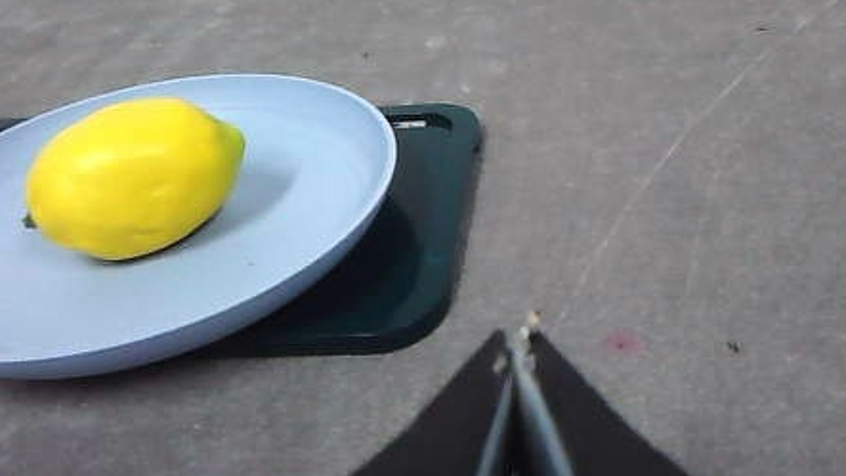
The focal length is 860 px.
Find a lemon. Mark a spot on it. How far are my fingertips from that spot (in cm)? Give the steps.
Where the fingertips would meet: at (522, 393), depth: about 12.3 cm
Lemon: at (142, 171), depth: about 31.3 cm
Ahead = object depth - fingertip depth = 31.3 - 12.3 = 19.0 cm
Right of the fingertips: about -13.6 cm
Down from the fingertips: about -3.5 cm
Total distance = sqrt(ahead^2 + right^2 + down^2) = sqrt(19.0^2 + (-13.6)^2 + (-3.5)^2) = 23.6 cm
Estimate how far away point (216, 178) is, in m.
0.330
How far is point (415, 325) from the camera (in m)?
0.298
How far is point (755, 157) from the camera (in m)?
0.376
